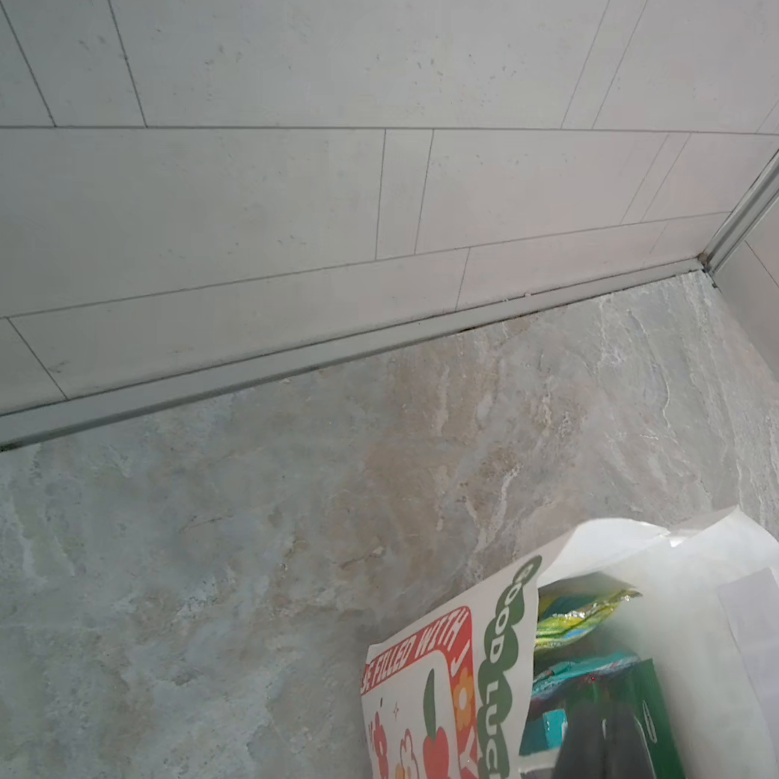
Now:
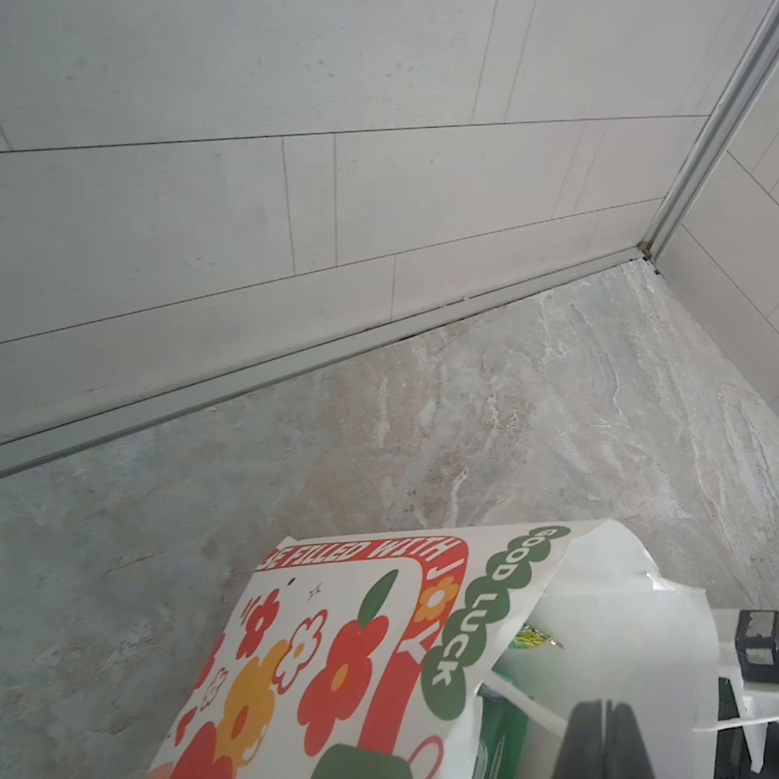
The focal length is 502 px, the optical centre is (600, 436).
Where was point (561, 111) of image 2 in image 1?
[647, 122]
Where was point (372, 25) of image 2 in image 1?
[486, 29]
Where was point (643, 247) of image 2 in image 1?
[702, 259]
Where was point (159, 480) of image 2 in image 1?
[234, 445]
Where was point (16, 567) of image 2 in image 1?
[101, 514]
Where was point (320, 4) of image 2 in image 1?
[442, 7]
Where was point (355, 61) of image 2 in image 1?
[464, 63]
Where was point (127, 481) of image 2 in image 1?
[205, 443]
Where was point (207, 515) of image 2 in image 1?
[275, 484]
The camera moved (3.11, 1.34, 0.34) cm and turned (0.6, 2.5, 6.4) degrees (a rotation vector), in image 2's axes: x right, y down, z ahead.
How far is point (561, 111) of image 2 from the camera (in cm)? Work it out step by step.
Same point in image 1: (647, 122)
Lens distortion: small, but non-square pixels can throw off triangulation
Depth by eye ≈ 50.0 cm
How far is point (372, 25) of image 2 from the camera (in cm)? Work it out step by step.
Same point in image 1: (486, 29)
Lens distortion: small, but non-square pixels can throw off triangulation
Depth by eye ≈ 32.9 cm
